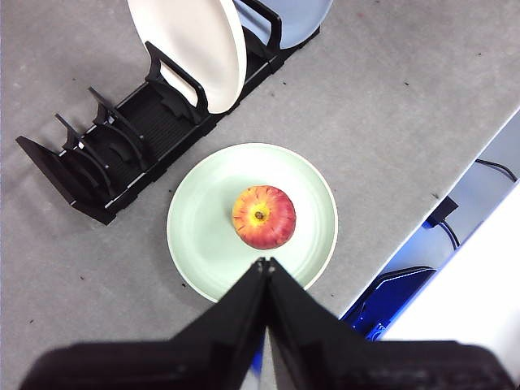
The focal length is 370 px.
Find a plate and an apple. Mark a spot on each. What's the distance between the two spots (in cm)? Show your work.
Plate: pixel (212, 236), depth ≈ 45.1 cm
Apple: pixel (263, 217), depth ≈ 37.9 cm
Gap in the image plane ≈ 6.9 cm
Depth gap = 45.1 - 37.9 = 7.2 cm
Distance = √(gap in the image plane² + depth gap²) = √(6.9² + 7.2²) = 10.0 cm
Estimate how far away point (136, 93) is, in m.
0.508
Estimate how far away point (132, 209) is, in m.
0.474
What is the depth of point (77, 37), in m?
0.575
